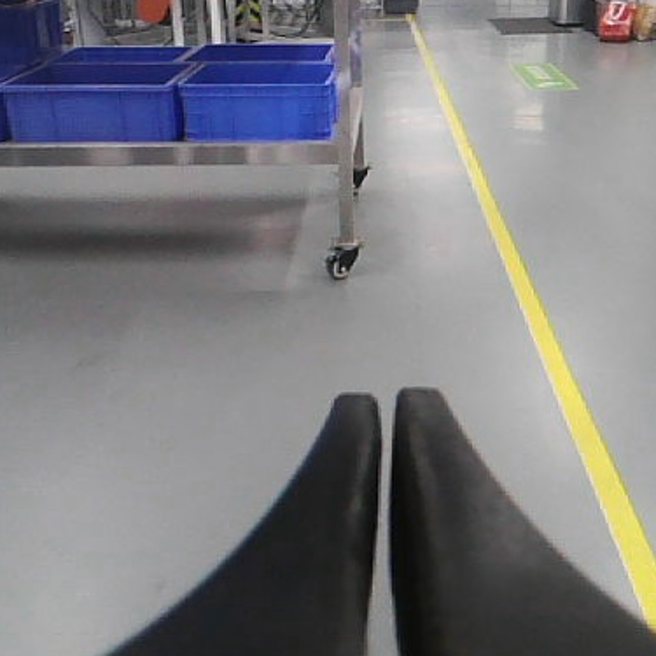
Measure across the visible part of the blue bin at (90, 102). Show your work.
Actual size ~ 45.1 cm
Opposite edges: (6, 102), (177, 102)
Size in the image = 177 - 6 = 171 px
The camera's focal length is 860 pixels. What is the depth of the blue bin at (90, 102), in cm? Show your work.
Depth = focal length * actual size / size in the image = 860 * 45.1 / 171 = 226.8 cm
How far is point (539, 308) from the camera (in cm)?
224.2
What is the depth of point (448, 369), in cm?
195.9
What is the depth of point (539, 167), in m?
3.339
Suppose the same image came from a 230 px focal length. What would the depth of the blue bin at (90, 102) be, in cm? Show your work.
Depth = focal length * actual size / size in the image = 230 * 45.1 / 171 = 60.7 cm
